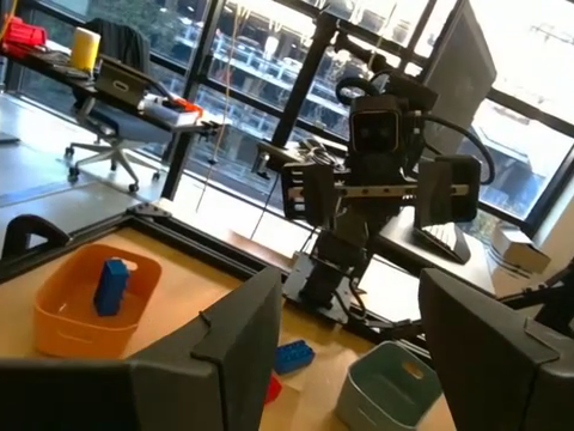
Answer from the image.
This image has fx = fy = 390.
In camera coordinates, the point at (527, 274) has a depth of 296.2 centimetres.
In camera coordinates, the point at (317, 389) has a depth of 51.8 centimetres.
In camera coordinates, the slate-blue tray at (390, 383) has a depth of 56.1 centimetres.
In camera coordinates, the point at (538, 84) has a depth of 298.4 centimetres.
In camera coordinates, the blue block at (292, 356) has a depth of 53.6 centimetres.
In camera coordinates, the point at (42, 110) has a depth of 377.1 centimetres.
